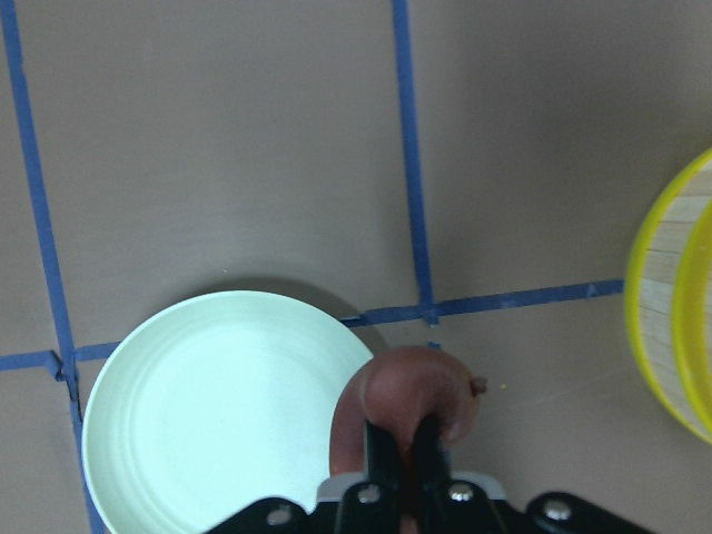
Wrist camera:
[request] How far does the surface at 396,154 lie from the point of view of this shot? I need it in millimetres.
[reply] Its depth is about 332 mm.
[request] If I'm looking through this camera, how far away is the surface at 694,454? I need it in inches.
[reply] The camera is 13.8 in from the surface at 694,454.
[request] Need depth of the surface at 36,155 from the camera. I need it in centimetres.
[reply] I'd say 33.3 cm.
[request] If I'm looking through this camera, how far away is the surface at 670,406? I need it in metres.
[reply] Roughly 0.329 m from the viewpoint.
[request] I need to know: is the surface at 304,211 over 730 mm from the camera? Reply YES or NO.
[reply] NO
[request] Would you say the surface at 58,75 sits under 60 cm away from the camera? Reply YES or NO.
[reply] YES
